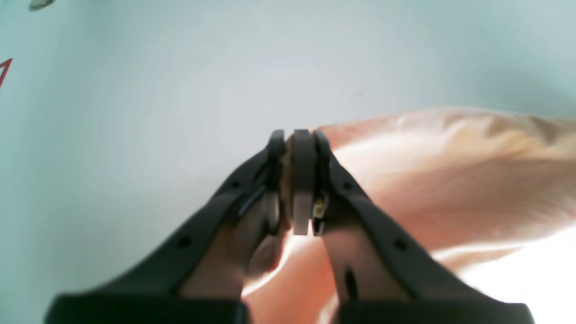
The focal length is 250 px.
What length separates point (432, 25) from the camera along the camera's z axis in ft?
0.878

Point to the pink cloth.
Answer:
(450, 171)

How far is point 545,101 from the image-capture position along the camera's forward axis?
0.714 feet

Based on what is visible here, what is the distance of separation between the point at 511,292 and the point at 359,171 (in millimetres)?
124

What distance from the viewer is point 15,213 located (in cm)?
20.0

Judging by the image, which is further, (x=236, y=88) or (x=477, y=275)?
(x=236, y=88)

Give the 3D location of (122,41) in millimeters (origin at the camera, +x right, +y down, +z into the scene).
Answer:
(-211, -153, 299)

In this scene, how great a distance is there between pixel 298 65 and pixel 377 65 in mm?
80

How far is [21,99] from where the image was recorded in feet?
0.870

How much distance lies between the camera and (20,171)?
22.0 centimetres

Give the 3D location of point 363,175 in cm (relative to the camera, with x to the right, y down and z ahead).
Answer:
(5.5, 0.8, 19.2)

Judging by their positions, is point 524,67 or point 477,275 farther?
point 524,67

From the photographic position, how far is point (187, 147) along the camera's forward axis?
0.219 meters

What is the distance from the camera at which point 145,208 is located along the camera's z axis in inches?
7.73

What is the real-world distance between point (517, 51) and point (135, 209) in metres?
0.390

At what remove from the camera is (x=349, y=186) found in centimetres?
8.8

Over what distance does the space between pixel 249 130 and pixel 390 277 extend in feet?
0.615

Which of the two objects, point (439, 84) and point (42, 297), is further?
point (439, 84)
